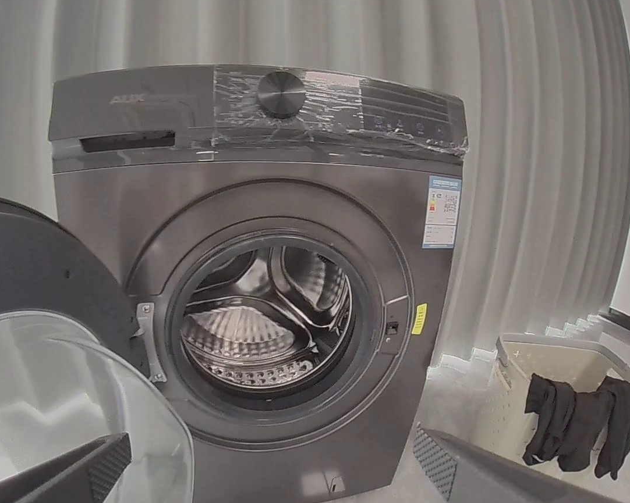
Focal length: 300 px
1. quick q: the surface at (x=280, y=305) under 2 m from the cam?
Yep
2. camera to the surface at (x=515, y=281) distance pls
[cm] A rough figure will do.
121 cm
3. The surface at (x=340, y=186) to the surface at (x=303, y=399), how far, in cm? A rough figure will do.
36 cm
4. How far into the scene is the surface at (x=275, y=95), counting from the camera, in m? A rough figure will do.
0.34 m
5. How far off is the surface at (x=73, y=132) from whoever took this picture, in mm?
279 mm
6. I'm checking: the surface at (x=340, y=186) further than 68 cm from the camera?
Nope
